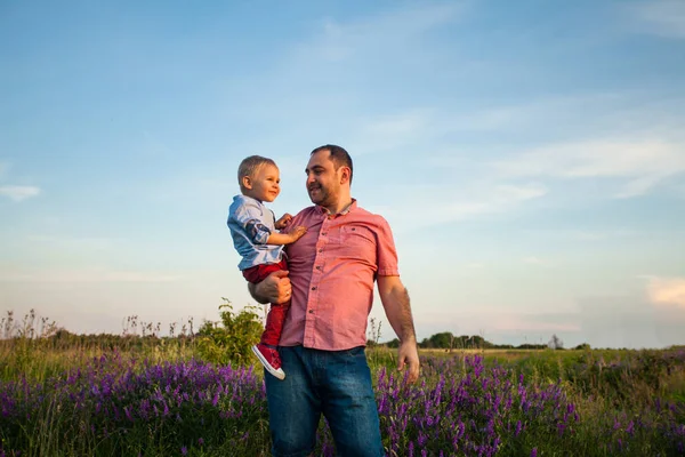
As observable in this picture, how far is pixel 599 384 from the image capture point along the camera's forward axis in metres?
10.1

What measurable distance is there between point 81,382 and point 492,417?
500 cm

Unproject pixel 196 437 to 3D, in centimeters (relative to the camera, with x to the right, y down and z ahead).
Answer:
(-117, 167, 487)

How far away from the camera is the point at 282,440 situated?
3328 millimetres

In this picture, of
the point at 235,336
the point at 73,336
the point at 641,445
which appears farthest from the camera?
the point at 73,336

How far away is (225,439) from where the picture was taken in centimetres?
478

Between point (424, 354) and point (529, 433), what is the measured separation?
692 centimetres

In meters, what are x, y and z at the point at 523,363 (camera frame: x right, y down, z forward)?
(3.58, 2.68, 12.02)

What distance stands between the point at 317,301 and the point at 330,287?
105mm

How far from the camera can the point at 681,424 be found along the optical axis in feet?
22.0

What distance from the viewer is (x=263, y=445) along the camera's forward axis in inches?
191

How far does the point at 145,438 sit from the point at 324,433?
1.46m

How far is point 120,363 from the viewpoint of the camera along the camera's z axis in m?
8.47

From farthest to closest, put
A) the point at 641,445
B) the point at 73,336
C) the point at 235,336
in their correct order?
the point at 73,336, the point at 235,336, the point at 641,445

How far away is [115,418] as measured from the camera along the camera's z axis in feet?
17.2

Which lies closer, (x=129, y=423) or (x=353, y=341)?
(x=353, y=341)

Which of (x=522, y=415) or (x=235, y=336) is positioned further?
(x=235, y=336)

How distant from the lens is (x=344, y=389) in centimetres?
328

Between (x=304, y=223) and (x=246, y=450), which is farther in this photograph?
(x=246, y=450)

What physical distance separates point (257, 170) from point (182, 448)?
6.78 feet

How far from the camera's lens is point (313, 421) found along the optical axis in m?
3.40

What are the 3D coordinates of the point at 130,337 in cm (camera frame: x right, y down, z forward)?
(-422, 217, 1210)

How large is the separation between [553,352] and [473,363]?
7421mm
